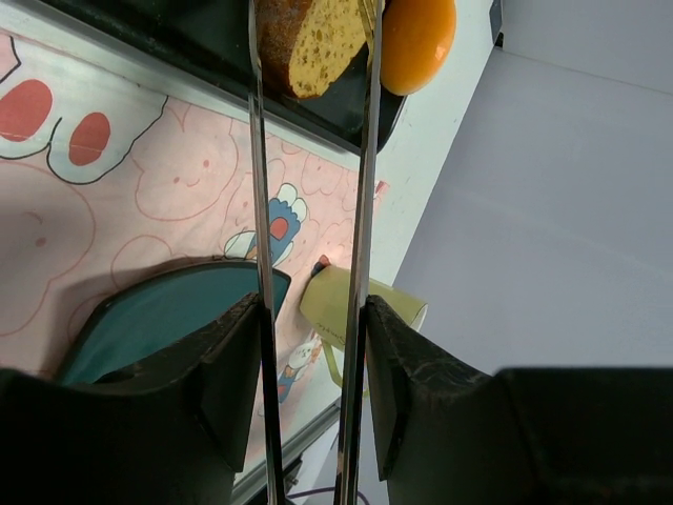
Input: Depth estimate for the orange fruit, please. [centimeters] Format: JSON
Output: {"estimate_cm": 30.9}
